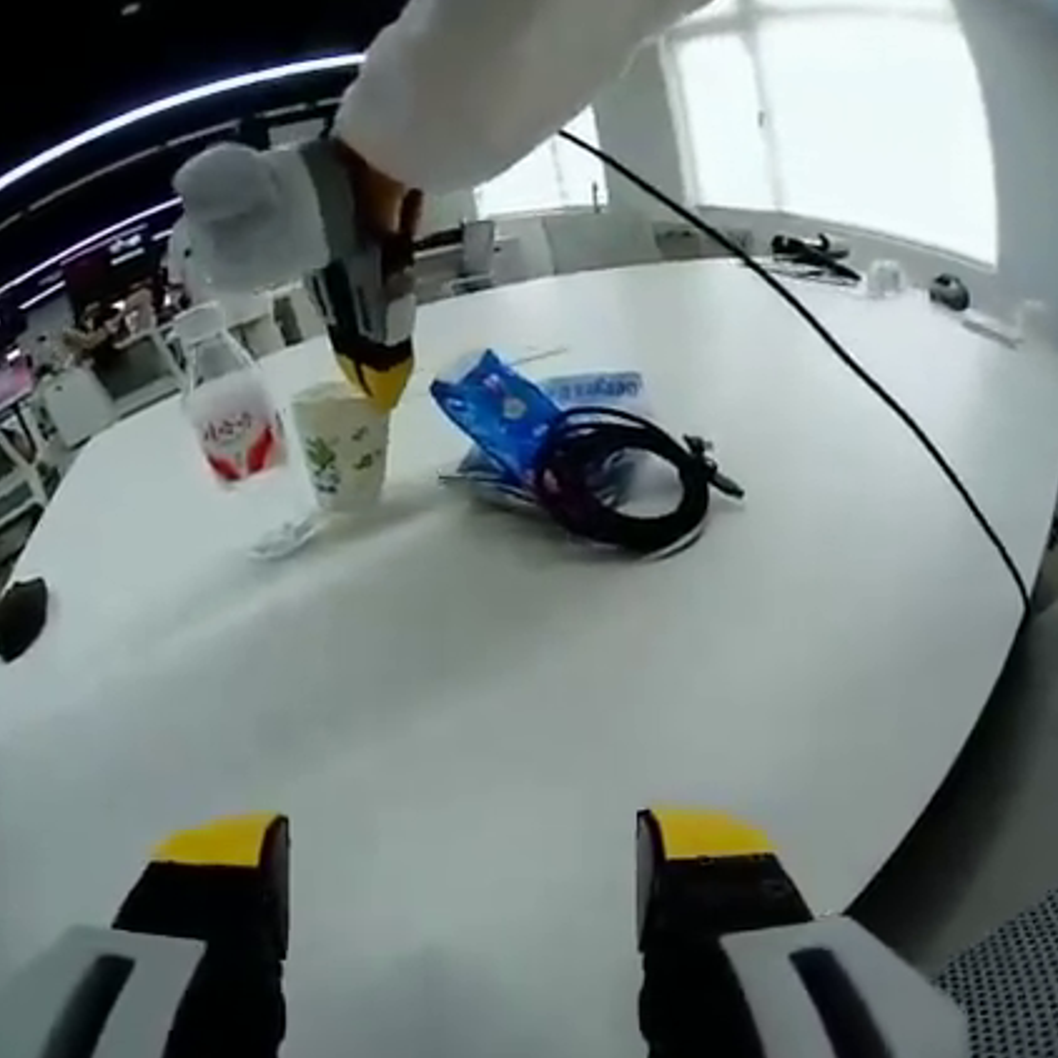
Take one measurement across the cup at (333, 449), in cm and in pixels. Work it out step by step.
Real size ≈ 6.0 cm
Edge pixels: (303, 458), (387, 433)
Apparent size = sqrt((387 - 303)^2 + (458 - 433)^2) = 88 px
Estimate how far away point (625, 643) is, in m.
0.238
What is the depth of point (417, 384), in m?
0.592
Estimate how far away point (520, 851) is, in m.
0.173
